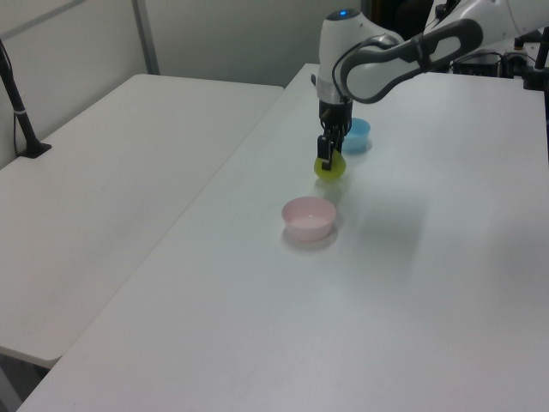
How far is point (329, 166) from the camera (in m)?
1.23
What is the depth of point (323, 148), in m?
1.18
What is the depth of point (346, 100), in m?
1.11
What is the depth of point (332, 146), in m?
1.20
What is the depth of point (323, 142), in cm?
116.1
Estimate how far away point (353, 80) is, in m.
0.97
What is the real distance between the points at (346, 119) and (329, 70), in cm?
12.5
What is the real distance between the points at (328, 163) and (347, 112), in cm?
13.6
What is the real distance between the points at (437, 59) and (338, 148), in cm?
40.1
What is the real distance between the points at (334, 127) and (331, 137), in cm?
2.6
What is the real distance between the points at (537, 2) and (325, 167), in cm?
55.0
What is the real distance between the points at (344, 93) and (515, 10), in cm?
36.1
